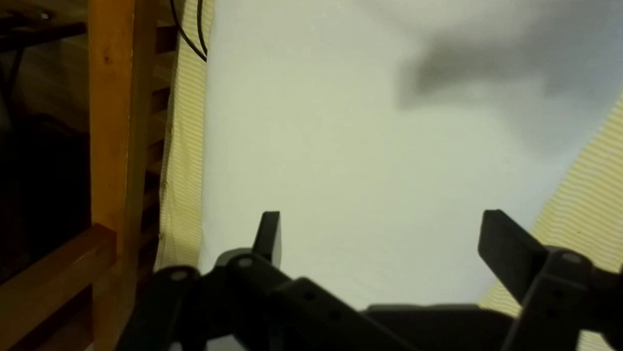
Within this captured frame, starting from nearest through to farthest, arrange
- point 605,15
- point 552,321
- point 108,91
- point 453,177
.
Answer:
1. point 552,321
2. point 605,15
3. point 453,177
4. point 108,91

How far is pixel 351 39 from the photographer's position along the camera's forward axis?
0.311m

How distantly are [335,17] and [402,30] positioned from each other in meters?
0.056

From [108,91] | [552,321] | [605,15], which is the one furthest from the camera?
[108,91]

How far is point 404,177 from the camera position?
14.19 inches

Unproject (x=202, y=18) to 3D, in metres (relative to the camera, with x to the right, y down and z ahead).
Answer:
(-0.150, -0.216, 0.513)

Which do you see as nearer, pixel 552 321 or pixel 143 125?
pixel 552 321

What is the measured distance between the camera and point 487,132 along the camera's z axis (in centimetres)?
32.5

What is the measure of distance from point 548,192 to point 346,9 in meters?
0.253

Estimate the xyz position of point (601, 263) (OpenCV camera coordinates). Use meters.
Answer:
(0.357, 0.108, 0.456)

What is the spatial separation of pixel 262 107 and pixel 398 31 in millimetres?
144

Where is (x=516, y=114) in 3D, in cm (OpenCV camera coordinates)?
(17.4, -5.2, 31.5)

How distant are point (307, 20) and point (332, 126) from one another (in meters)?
0.095

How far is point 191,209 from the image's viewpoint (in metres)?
0.667

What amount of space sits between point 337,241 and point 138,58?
13.57 inches

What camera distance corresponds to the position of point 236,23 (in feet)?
1.104

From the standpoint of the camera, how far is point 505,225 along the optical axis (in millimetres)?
140

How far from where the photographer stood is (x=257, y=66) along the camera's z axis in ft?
1.143

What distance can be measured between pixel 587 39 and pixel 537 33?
3.7cm

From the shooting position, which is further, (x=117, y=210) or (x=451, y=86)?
(x=117, y=210)

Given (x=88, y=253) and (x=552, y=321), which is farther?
(x=88, y=253)

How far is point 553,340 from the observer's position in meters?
0.074

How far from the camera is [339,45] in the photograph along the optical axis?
316 mm
